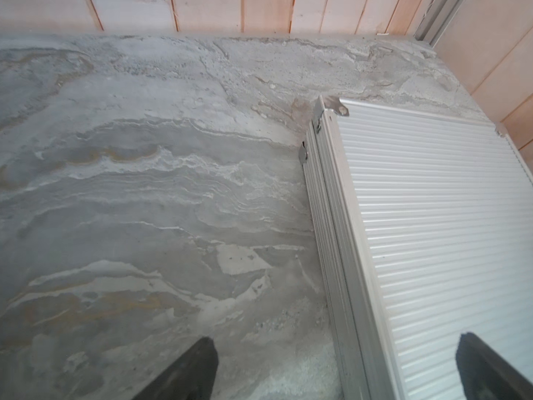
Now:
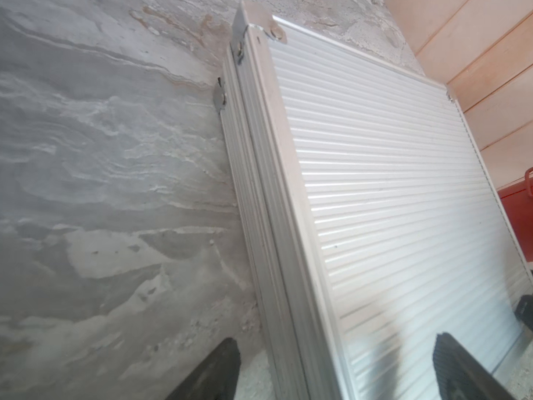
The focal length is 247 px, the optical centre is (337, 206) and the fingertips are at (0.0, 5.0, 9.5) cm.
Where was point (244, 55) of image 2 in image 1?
[321, 128]
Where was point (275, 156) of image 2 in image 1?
[340, 194]
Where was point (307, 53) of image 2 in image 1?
[365, 120]
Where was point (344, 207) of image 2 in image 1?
[393, 230]
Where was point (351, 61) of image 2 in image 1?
[402, 119]
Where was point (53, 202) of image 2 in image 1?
[211, 227]
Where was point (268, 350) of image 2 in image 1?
[335, 342]
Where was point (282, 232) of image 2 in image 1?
[346, 252]
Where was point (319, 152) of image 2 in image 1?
[374, 189]
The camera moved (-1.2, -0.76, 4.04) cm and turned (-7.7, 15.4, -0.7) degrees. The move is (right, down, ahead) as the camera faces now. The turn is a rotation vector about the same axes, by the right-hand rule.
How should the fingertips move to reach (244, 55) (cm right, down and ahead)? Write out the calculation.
Same point in image 1: (321, 128)
Lens distortion: small
Without the rotation = (321, 128) rotated by (7.7, -15.4, 0.7) degrees = (250, 83)
Disparity in y = 83 - 55 = 28 px
Pixels from centre = 83 - 206 = -123 px
Depth = (focal length · move down - pixels from centre · move ahead) / disparity = (247 · (-0.76) - (-123) · 4.04) / 28 = (-187.72 - (-496.92)) / 28 = 309.2 / 28 = 11.0 cm
Right of the camera ≈ -4.1 cm
Down from the camera ≈ -6.3 cm
Offset = (right, down, depth) - fingertips = (-4.1, -6.3, 11.0) - (0.0, 5.0, 9.5) = (-4.1, -11.3, 1.5) cm
Between the fingers? no
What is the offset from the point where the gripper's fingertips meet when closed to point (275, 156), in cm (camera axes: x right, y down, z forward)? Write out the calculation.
Same point in image 1: (340, 194)
Lens distortion: small
Without the rotation = (340, 194) rotated by (7.7, -15.4, 0.7) degrees = (272, 159)
Disparity in x = 272 - 275 = -3 px, too small to triangulate
Depth by eye ≈ 9.7 cm
Right of the camera ≈ -2.4 cm
Down from the camera ≈ -1.8 cm
Offset = (right, down, depth) - fingertips = (-2.4, -1.8, 9.7) - (0.0, 5.0, 9.5) = (-2.4, -6.8, 0.2) cm
Between the fingers? no
